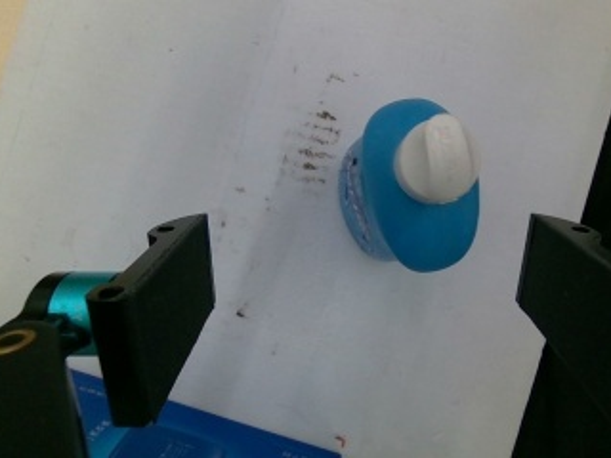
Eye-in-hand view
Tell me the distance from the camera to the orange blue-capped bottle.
There isn't an orange blue-capped bottle in this view.
Locate the blue bottle and estimate the distance from the camera (inches).
column 422, row 197, 6.4 inches
